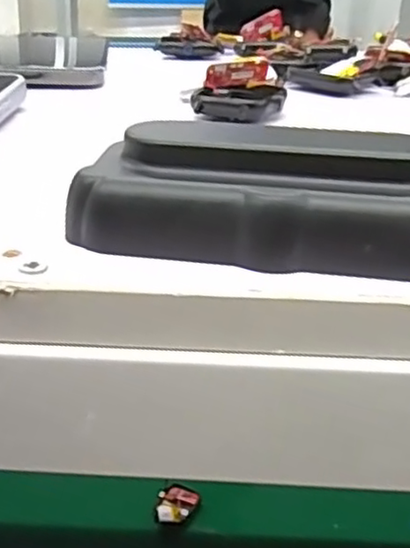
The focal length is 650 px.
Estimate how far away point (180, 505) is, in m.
0.63
